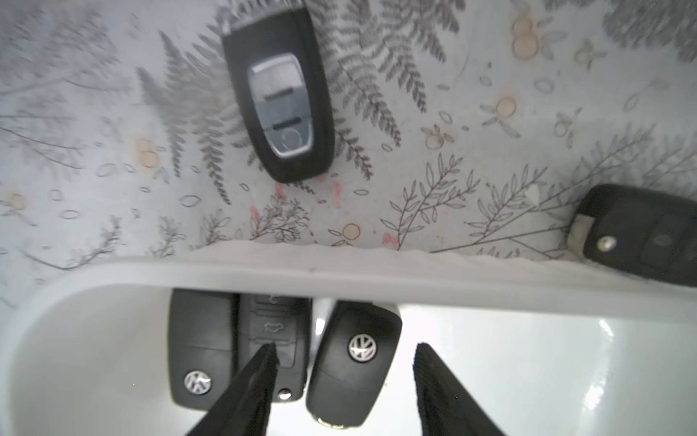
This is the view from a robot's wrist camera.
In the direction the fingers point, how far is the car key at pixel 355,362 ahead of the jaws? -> Still 1.0 centimeters.
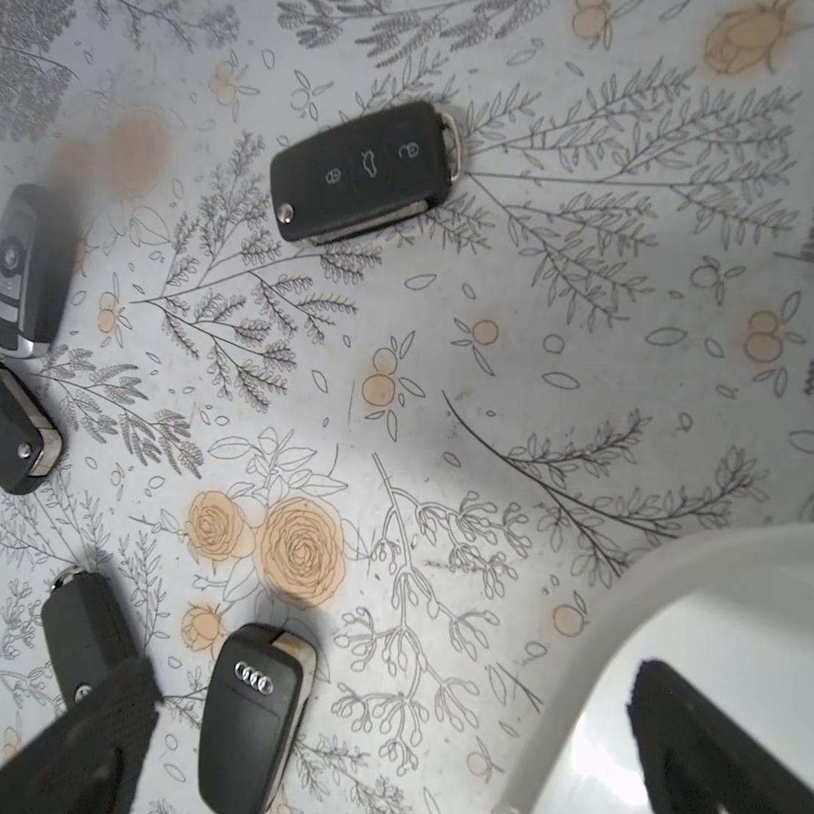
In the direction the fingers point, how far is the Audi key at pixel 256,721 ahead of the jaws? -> Still 4.3 centimeters.
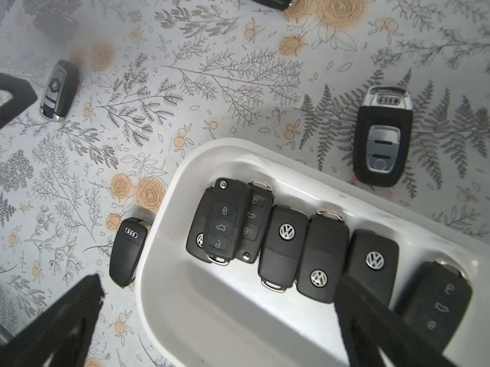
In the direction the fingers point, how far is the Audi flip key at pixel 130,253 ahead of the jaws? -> Still 11.8 centimeters.
